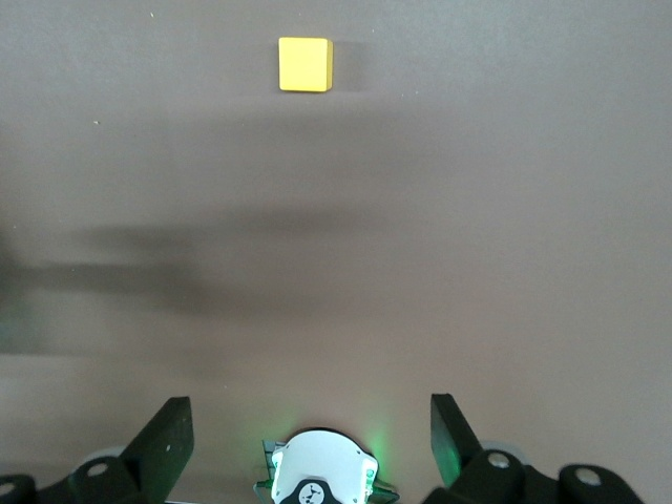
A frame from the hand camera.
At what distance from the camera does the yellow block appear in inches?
Approx. 16.5 inches
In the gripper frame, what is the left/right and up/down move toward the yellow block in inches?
Left 0.8 inches, up 8.8 inches
